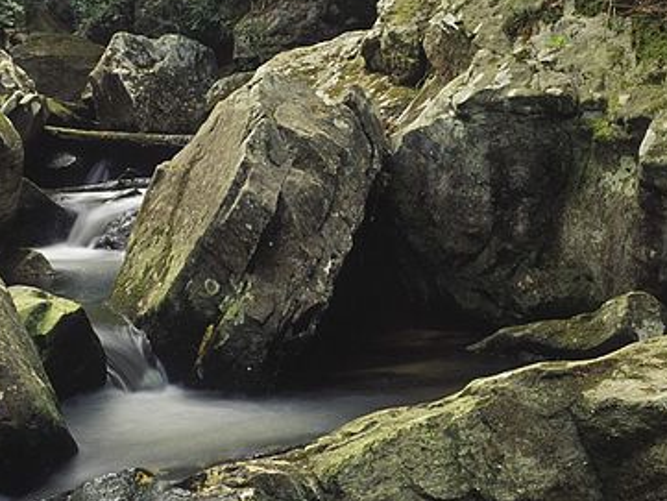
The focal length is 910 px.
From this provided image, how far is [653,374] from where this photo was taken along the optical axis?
14.1 feet

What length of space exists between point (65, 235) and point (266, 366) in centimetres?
538

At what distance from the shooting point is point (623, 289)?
698cm

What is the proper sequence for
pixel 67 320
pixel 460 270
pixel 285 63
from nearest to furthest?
pixel 67 320
pixel 460 270
pixel 285 63

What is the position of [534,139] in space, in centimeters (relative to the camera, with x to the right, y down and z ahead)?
(158, -87, 738)

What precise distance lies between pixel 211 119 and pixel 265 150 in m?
1.50

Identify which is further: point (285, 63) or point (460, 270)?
point (285, 63)

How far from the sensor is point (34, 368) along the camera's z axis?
5.27m

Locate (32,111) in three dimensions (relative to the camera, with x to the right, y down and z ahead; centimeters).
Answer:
(-452, -208, 1351)

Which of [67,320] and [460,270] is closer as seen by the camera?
[67,320]

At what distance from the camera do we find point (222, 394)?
6723 millimetres

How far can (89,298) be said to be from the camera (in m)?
8.70

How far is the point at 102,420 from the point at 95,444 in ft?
1.51

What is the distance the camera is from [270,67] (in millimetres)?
10975

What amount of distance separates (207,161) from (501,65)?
2.56 m

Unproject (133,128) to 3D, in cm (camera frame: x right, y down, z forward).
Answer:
(-368, -225, 1671)

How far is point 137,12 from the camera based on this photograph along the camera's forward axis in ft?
65.9

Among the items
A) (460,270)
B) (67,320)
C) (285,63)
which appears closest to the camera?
(67,320)

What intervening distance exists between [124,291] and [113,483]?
3621mm

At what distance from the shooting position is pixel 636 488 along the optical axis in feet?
13.0

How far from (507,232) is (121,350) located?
128 inches

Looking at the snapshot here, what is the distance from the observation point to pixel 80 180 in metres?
14.2
